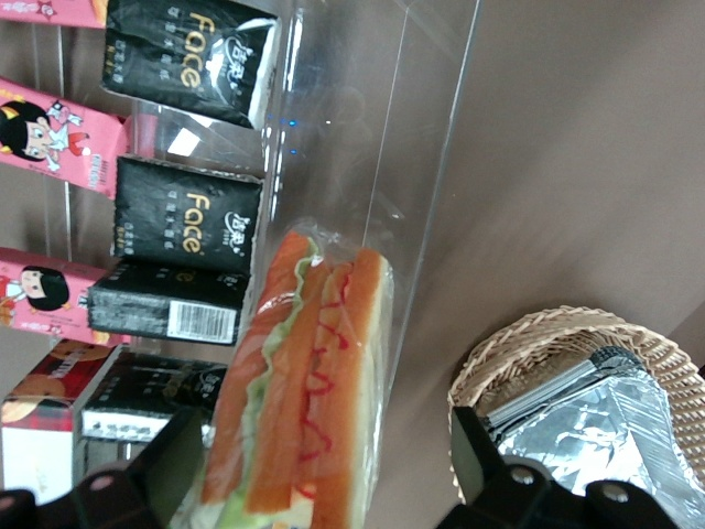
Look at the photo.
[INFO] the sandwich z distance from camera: 0.137 m
